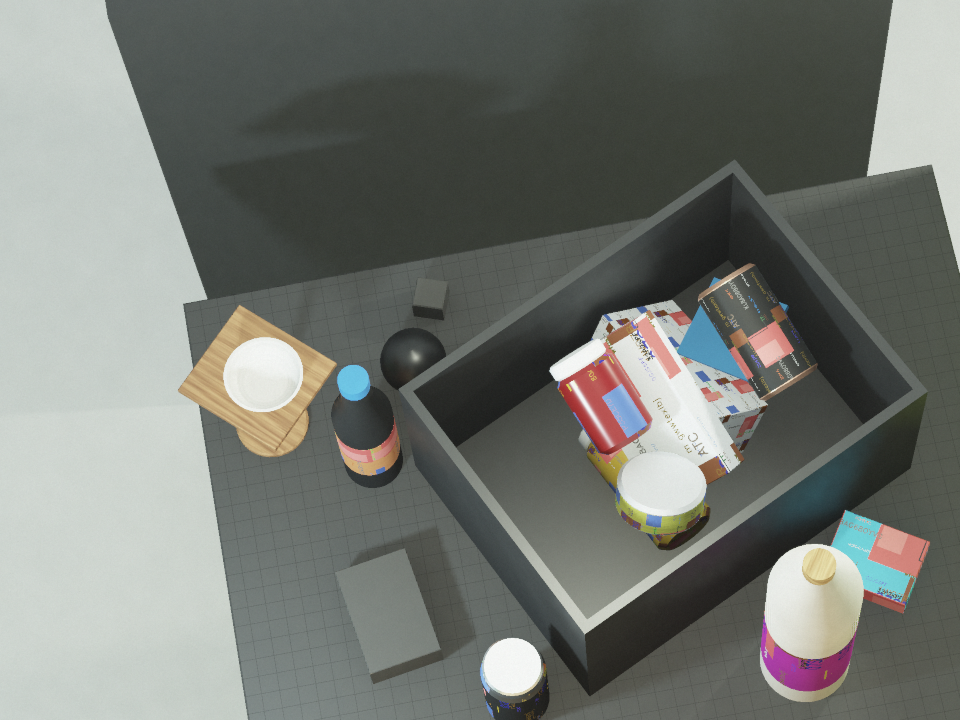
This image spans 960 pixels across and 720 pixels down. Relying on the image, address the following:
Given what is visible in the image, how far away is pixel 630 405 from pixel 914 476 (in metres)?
0.350

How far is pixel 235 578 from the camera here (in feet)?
10.334

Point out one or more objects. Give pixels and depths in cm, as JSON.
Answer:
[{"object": "bowl", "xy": [263, 374], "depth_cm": 307.7}]

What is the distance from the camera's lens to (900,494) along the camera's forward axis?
314.5cm

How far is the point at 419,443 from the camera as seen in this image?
10.066 feet

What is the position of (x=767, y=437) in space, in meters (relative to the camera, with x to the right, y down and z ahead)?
(0.291, 0.078, 3.171)

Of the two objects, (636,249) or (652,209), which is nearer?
(636,249)

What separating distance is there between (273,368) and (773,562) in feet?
1.745

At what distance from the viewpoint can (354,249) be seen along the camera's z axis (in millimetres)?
3742

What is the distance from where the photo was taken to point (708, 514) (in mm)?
3100

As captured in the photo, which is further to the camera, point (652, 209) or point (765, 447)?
point (652, 209)

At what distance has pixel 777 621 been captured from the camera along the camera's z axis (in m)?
2.875

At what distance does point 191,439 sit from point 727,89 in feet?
3.208

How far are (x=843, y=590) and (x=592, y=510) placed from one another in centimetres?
38.8

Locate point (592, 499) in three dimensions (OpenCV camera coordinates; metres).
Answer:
(0.113, 0.141, 3.157)

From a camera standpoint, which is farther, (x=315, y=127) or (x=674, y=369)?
(x=315, y=127)

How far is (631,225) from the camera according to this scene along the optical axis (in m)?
3.266

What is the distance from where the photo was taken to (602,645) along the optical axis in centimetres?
295.5
